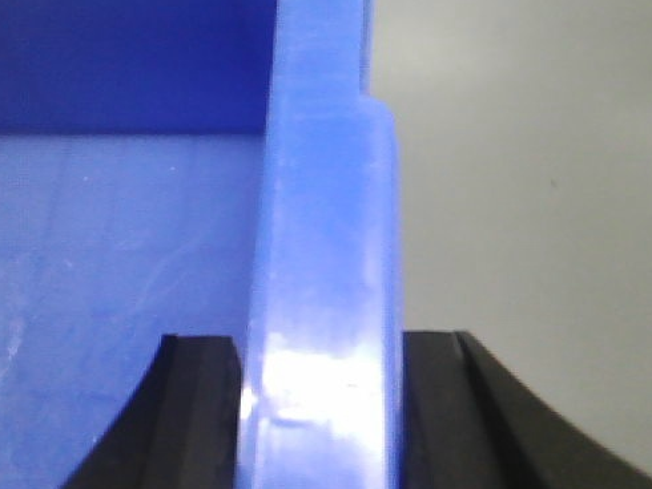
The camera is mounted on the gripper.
> what is distance of the surface at [383, 184] to the camera
Measure in cm.
10.2 centimetres from the camera.
> In this picture, how far from the camera is the surface at [143, 253], in cm?
Depth: 28.4 centimetres.
> Tell which is farther away: the surface at [551, 451] or the surface at [151, 56].
It's the surface at [151, 56].
> Estimate how far from the lens the surface at [290, 383] is. Measure in cm.
It's roughly 9.0 centimetres from the lens.
> what depth is the surface at [11, 318] at
Measure in cm.
I'd estimate 27.8 centimetres.
> Estimate depth: the surface at [156, 156]. Measure in cm.
29.9 centimetres, roughly.
